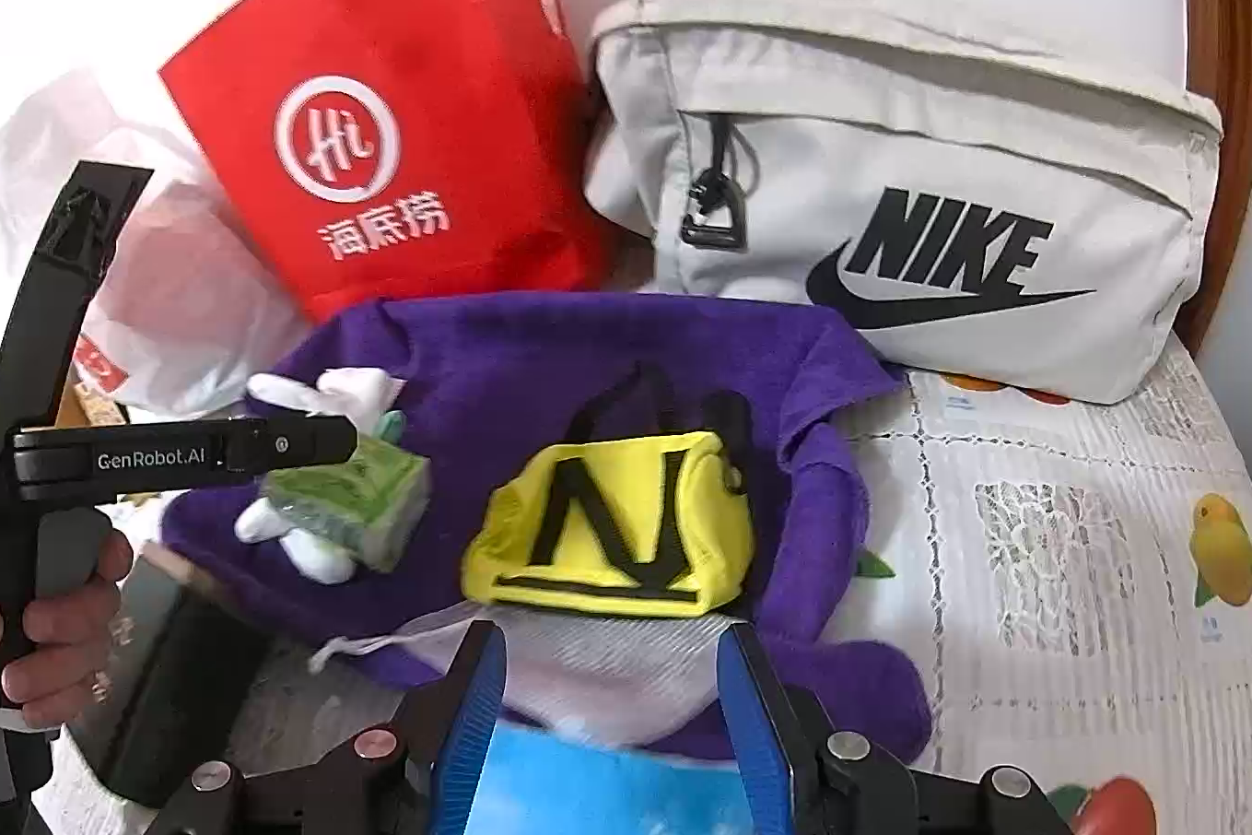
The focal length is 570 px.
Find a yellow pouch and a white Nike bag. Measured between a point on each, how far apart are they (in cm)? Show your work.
Yellow pouch: pixel (633, 527), depth ≈ 21.4 cm
White Nike bag: pixel (996, 203), depth ≈ 17.5 cm
Offset in the image plane ≈ 20.4 cm
Depth offset = 21.4 − 17.5 = 3.9 cm
Distance = √(offset in the image plane² + depth offset²) = √(20.4² + 3.9²) = 20.8 cm
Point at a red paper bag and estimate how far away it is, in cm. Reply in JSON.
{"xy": [387, 108], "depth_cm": 23.5}
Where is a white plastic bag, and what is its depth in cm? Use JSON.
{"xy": [187, 315], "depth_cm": 31.6}
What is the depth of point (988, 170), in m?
0.170
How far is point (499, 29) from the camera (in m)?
0.206
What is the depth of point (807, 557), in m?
0.183
